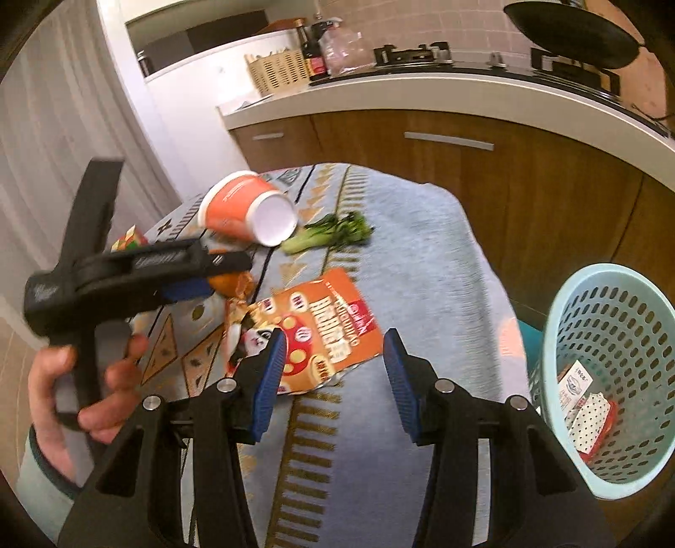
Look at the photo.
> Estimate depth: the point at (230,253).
7.1 inches or so.
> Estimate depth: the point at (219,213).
9.9 inches or so.
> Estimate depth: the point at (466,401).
2.6 inches or so.
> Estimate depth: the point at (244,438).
2.4 inches or so.
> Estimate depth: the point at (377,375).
6.0 inches or so.
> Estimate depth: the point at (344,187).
11.5 inches or so.
